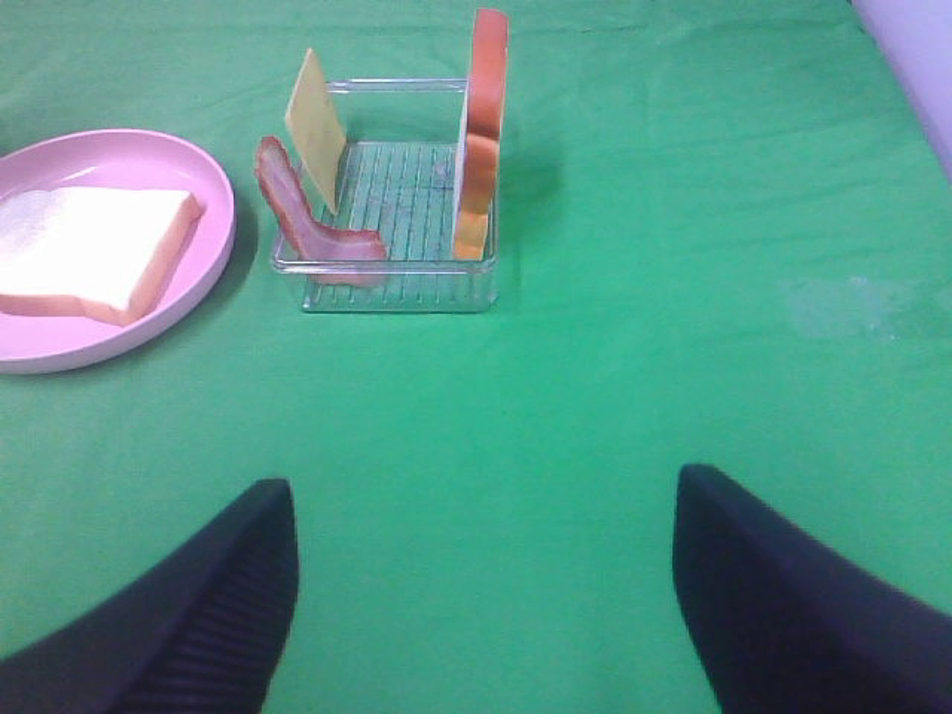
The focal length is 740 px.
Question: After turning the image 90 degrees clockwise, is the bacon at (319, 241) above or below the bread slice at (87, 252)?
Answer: Below.

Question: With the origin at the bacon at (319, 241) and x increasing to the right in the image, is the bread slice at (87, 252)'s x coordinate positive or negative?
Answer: Negative.

